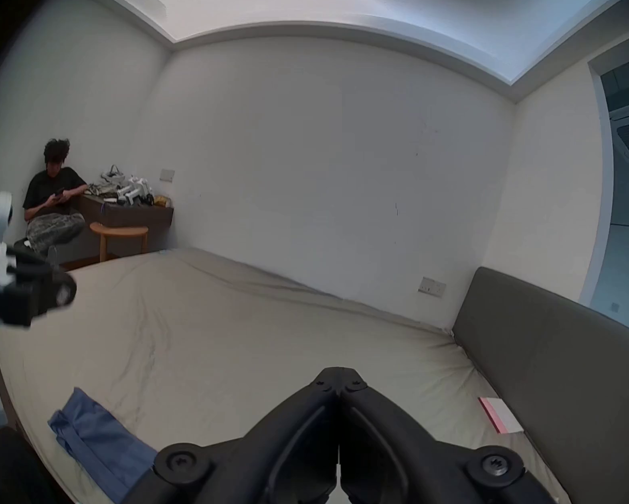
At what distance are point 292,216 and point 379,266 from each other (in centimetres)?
62.9

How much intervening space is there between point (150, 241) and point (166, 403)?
61.84 inches

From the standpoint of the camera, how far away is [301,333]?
0.878 metres

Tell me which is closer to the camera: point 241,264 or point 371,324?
point 371,324

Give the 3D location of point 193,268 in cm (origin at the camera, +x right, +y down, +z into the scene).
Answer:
(-70.1, 8.2, 121.0)

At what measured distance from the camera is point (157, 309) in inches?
28.10

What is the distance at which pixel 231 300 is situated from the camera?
98.7cm

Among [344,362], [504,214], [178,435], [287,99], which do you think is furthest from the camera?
[287,99]

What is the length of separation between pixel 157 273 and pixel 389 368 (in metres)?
1.164

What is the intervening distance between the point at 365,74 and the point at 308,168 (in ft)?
2.679

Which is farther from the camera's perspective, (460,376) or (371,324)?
(371,324)

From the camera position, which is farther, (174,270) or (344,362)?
(174,270)

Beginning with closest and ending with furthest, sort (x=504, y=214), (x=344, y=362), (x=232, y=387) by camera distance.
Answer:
(x=232, y=387) → (x=344, y=362) → (x=504, y=214)

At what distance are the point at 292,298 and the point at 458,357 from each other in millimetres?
964

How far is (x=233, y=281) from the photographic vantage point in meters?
1.206

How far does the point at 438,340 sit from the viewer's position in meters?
1.108

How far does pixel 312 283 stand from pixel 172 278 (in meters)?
0.840

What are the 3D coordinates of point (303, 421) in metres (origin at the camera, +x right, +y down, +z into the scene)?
(-0.006, 0.057, 0.064)

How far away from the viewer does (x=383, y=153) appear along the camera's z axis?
1299 mm

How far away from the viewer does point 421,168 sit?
4.145 feet

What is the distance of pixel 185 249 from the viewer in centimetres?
148.2

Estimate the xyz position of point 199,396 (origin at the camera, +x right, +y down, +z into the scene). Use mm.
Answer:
(-289, 334, 431)

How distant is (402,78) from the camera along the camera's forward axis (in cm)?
121.3
